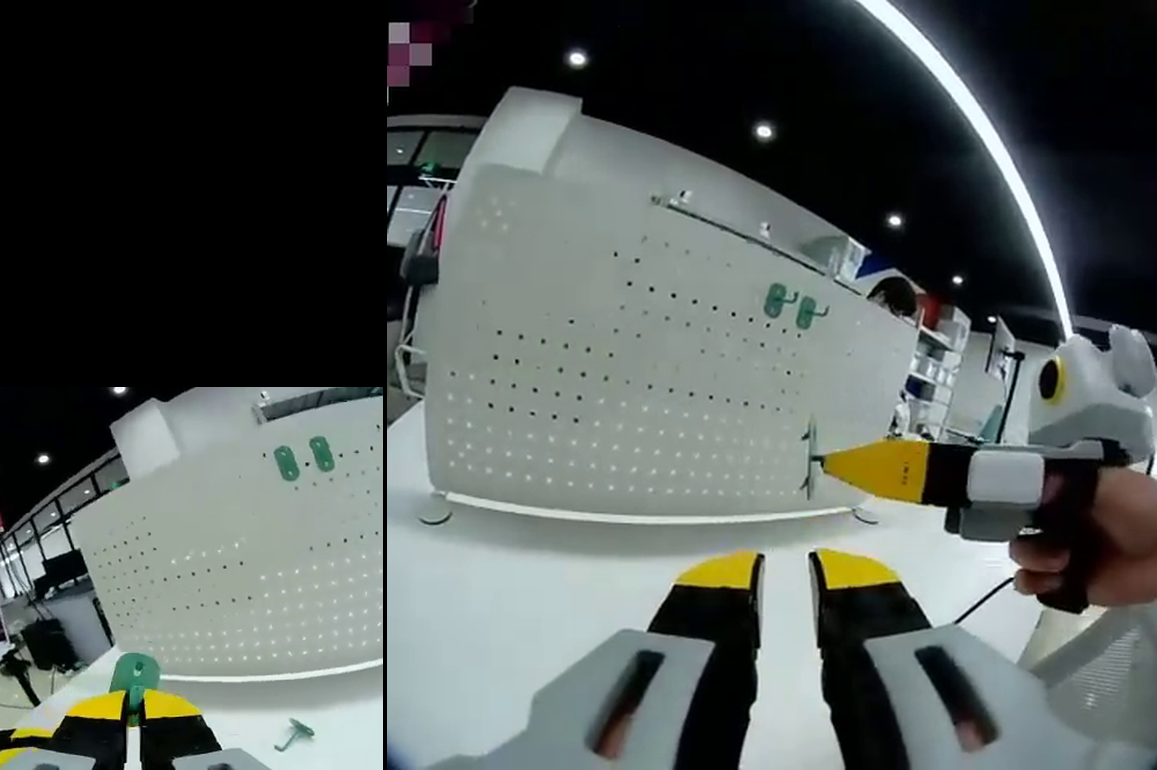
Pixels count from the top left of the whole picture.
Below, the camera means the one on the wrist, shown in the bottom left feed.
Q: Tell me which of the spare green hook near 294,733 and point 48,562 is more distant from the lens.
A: point 48,562
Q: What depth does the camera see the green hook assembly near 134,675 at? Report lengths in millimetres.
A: approximately 123 mm
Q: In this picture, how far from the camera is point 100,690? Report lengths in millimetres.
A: approximately 470 mm
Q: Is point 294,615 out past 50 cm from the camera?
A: no
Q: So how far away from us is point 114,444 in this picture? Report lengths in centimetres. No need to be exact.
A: approximately 330 cm
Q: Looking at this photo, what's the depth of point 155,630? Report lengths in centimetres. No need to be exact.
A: approximately 44 cm
